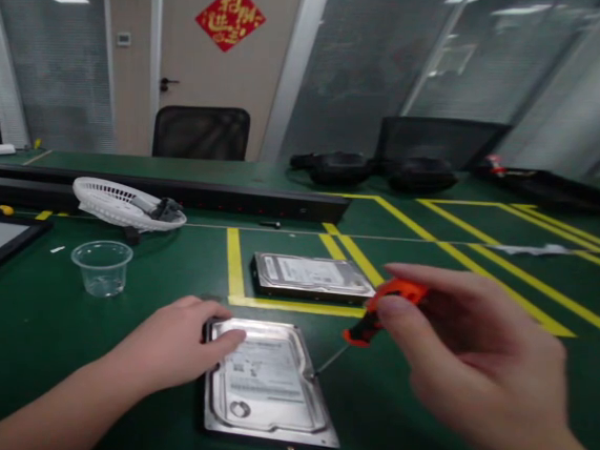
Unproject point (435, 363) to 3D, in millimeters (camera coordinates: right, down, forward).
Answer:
(70, 104, 228)

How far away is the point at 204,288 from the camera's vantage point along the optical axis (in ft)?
1.441

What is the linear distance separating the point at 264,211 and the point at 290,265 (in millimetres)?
247

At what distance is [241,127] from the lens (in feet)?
5.189

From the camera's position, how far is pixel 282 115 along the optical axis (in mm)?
2729

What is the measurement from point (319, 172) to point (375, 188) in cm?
15.8

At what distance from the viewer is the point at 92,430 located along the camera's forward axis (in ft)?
0.594

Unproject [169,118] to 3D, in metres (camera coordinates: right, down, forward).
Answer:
(-0.595, -0.696, 1.539)

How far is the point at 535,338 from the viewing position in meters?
0.235

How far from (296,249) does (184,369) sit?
380 mm

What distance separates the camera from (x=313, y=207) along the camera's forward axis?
28.91 inches

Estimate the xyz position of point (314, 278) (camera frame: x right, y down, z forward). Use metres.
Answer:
(0.018, 0.096, 0.491)

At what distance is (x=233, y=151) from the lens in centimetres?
159.9

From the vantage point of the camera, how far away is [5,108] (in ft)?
6.919

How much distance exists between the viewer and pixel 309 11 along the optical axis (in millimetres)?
2261

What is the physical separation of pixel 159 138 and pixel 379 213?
118.8cm
